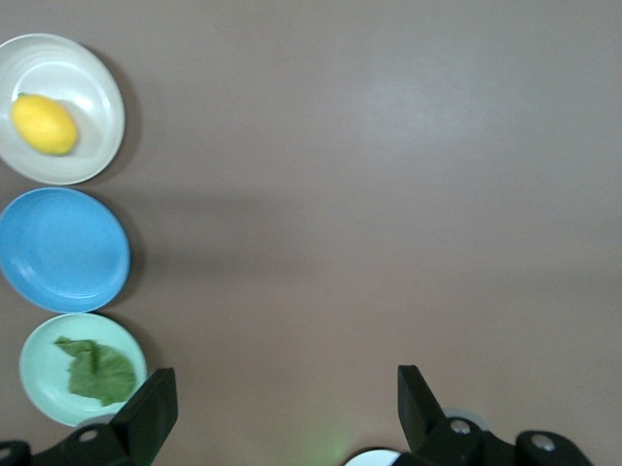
[INFO] camera depth of point (409, 191): 562 millimetres.
[INFO] point (387, 217) camera distance: 571 millimetres.
[INFO] range point (384, 406) to point (387, 217): 328 millimetres.
[INFO] point (384, 406) distance from viewpoint: 642 millimetres.
[INFO] point (317, 35) depth (from camera): 510 millimetres.
